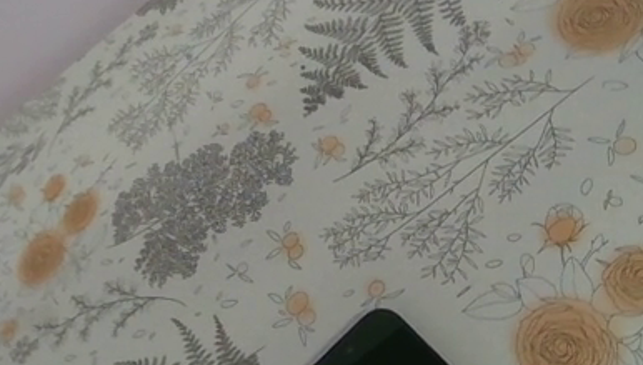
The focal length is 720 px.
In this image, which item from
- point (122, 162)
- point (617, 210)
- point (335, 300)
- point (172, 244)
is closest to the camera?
point (617, 210)

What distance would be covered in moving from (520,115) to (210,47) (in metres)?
0.220

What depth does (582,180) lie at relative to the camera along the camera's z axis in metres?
0.352

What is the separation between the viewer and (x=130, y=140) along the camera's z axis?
48.6 centimetres

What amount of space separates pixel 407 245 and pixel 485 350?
0.065 metres

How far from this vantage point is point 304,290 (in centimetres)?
38.0

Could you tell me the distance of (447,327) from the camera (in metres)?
0.343

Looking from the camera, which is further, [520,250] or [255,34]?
[255,34]

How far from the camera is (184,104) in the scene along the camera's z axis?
481 mm

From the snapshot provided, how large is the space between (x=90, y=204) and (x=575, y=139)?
299 millimetres

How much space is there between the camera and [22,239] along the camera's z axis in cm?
48.5

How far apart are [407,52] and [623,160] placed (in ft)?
0.442

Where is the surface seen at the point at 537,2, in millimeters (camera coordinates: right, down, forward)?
(114, -97, 408)

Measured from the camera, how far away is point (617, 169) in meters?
0.348

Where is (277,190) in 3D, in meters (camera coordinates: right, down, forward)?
(-0.027, 0.005, 0.417)

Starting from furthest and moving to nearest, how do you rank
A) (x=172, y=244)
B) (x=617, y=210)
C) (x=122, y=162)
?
(x=122, y=162), (x=172, y=244), (x=617, y=210)

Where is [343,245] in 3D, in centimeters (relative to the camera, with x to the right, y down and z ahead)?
(1.0, 3.3, 38.4)

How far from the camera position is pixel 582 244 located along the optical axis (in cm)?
33.8

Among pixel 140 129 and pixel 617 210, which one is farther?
pixel 140 129

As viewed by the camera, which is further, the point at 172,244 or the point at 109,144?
the point at 109,144

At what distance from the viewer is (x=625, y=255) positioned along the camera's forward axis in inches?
12.96

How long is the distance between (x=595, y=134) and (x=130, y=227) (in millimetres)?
269

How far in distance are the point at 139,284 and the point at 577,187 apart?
24.5 centimetres
